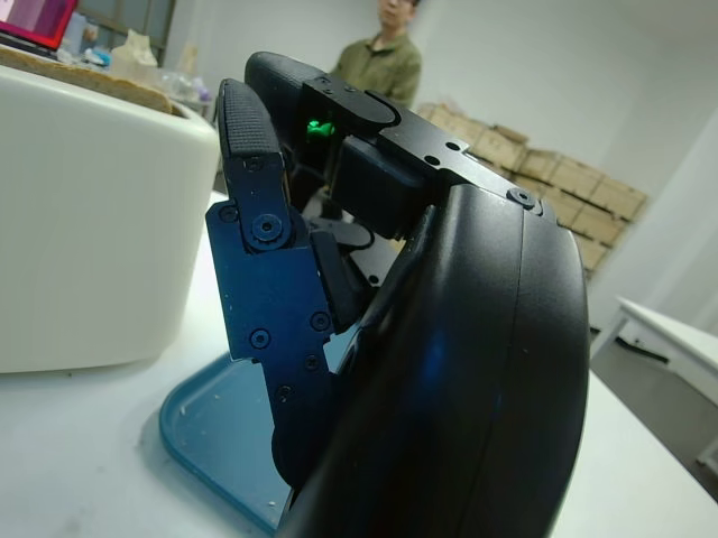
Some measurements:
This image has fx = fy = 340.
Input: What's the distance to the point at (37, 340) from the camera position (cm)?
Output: 19.0 cm
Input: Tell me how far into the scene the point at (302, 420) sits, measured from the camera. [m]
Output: 0.073 m
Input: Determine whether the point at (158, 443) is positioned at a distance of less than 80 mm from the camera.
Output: no
